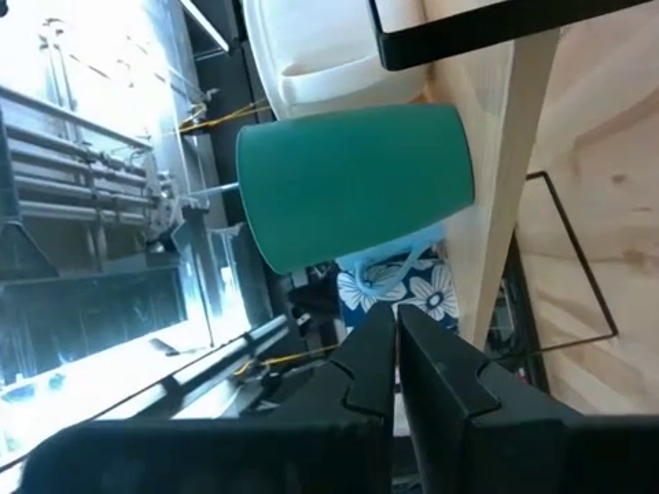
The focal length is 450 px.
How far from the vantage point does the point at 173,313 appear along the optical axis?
285.3 cm

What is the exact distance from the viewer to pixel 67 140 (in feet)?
8.395

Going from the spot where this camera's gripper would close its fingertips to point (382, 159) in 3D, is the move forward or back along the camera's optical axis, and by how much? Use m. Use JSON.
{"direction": "forward", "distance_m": 0.100}

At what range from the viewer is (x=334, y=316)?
595mm

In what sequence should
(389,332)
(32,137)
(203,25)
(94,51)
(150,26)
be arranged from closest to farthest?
(389,332) → (32,137) → (94,51) → (150,26) → (203,25)

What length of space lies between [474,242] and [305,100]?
0.116 m

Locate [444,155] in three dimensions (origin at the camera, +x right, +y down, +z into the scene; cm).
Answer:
(5.5, -4.3, 20.7)

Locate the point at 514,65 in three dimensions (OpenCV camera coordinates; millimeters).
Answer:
(50, -49, 117)

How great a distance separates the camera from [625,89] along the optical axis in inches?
11.78

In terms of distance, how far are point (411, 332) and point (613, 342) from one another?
0.422 m

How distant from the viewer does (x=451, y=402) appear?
0.216 ft

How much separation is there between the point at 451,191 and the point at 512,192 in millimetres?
44

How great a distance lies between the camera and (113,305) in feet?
7.510

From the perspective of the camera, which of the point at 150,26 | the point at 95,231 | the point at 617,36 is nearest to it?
the point at 617,36

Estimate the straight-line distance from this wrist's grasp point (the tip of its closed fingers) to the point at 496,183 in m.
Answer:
0.083

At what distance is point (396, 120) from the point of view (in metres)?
0.214

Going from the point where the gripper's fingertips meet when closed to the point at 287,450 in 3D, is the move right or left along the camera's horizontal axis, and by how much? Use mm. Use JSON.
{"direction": "left", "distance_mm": 22}

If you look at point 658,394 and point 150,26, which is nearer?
point 658,394

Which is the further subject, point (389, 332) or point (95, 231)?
point (95, 231)

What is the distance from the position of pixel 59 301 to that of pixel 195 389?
83.9 centimetres

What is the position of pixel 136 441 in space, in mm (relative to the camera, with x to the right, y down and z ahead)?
(-15, 15, 35)

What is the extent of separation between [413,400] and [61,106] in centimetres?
298.4

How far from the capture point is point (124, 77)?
3108mm

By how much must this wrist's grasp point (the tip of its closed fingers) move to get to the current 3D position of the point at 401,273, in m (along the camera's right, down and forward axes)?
(0.050, 0.007, 0.309)

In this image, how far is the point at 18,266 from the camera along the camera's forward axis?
5.683 feet

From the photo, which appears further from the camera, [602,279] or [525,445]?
[602,279]

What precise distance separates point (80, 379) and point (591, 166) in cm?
220.3
